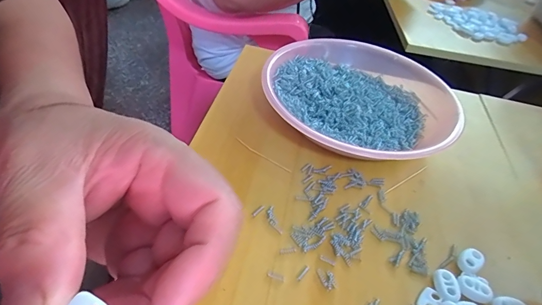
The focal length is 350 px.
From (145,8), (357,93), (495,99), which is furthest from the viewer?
(145,8)

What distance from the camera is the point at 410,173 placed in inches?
11.91

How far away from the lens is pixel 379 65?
0.414 metres

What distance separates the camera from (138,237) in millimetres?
135

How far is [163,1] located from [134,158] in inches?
23.17

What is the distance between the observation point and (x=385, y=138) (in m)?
0.310

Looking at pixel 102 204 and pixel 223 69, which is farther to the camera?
pixel 223 69

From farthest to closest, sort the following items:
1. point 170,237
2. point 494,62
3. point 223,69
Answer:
point 223,69 → point 494,62 → point 170,237

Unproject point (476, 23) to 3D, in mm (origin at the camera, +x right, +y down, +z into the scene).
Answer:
(349, -219, 591)

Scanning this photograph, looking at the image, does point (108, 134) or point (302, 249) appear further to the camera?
point (302, 249)

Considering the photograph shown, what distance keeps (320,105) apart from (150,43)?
1668 mm

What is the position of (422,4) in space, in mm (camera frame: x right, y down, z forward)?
(291, -283, 668)

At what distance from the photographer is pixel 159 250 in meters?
0.128

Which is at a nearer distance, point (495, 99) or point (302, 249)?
point (302, 249)

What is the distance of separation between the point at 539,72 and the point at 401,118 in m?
0.349

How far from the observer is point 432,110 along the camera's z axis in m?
0.381

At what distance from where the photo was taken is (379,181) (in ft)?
0.969

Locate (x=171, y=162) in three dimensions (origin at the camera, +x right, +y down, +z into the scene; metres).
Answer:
(-0.034, 0.003, 0.119)

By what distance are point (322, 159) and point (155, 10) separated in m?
1.732

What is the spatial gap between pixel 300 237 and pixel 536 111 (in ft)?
1.234

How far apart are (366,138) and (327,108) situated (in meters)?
0.051

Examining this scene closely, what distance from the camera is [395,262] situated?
242mm

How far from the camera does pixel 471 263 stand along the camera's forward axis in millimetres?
244
